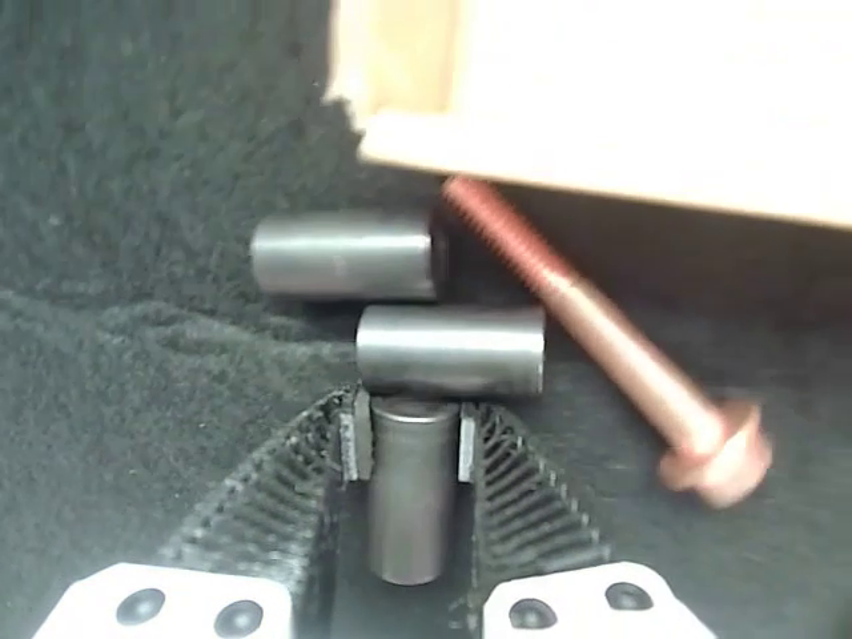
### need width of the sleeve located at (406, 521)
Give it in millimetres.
17 mm

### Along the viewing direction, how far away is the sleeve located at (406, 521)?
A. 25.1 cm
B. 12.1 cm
B

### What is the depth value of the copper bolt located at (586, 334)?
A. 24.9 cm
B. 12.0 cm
B

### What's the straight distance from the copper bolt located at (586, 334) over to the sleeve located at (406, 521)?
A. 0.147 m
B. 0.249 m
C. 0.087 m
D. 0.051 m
D

